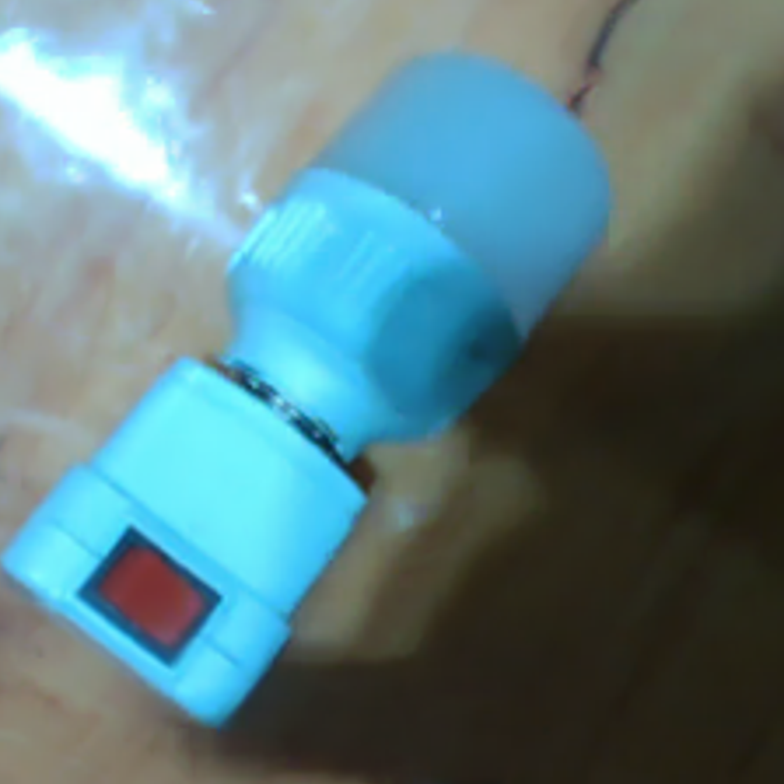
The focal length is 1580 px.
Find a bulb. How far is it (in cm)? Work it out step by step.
Pixel: (407, 264)
Opposite edges: (102, 646), (543, 93)
Span in the image = sqrt((543 - 102)^2 + (646 - 93)^2) = 707 px
True span ≈ 11.4 cm
Depth = focal length * true span / span in the image = 1580 * 11.4 / 707 = 25.5 cm
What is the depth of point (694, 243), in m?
0.301
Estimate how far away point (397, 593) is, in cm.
31.5
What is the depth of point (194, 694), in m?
0.239
